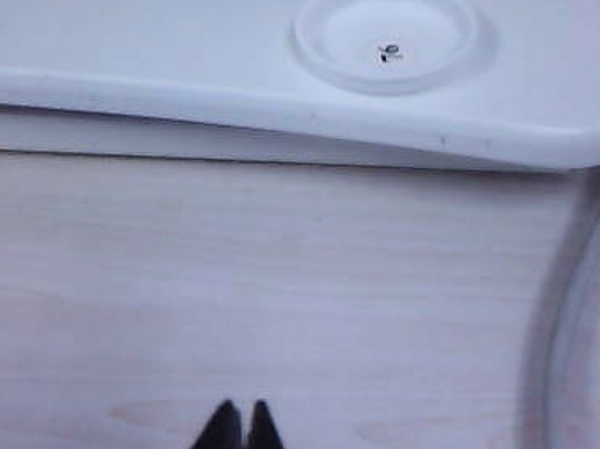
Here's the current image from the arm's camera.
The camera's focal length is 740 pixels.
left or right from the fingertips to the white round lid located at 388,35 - right
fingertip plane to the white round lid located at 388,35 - 200 millimeters
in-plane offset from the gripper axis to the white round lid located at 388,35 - right: 32 millimeters, then down: 38 millimeters
